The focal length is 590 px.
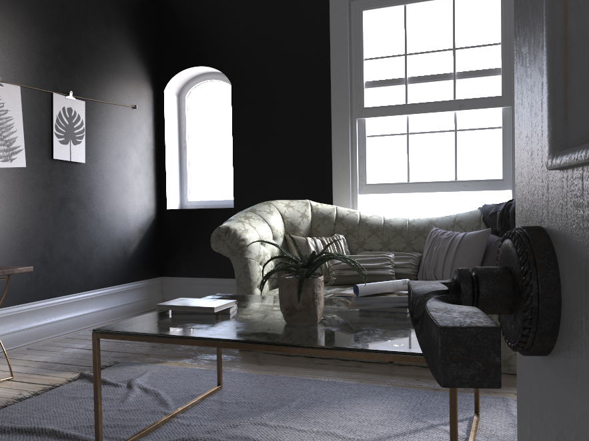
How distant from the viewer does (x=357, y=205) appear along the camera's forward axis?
18.6 feet

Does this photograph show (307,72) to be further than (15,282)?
Yes

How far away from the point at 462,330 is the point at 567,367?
150 mm

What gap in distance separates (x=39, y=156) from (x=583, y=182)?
5167mm

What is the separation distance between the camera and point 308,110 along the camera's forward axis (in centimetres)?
592

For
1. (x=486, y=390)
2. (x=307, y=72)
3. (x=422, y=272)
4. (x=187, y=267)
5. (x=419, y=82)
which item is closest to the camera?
(x=486, y=390)

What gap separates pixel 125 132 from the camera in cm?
601

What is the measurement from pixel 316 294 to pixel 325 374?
144cm

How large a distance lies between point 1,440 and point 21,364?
1504mm

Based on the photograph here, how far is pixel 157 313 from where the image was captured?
9.11 feet

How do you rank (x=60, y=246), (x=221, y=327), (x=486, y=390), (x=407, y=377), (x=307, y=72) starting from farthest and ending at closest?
(x=307, y=72) → (x=60, y=246) → (x=407, y=377) → (x=486, y=390) → (x=221, y=327)

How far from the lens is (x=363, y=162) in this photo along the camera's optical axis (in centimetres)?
568

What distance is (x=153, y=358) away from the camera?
4212mm

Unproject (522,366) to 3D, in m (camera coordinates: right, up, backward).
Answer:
(0.15, -0.10, -0.40)

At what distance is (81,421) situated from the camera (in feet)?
9.57

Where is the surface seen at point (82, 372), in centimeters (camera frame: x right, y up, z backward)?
(-134, -96, -368)

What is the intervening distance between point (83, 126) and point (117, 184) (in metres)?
0.71

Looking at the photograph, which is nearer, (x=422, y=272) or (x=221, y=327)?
(x=221, y=327)

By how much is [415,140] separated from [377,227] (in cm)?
103

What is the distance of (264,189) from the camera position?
6.11 meters

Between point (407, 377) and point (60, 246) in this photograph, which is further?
point (60, 246)

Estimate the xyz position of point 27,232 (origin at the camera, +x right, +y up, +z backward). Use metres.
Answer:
(-2.18, -0.10, -4.77)

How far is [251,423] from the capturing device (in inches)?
112
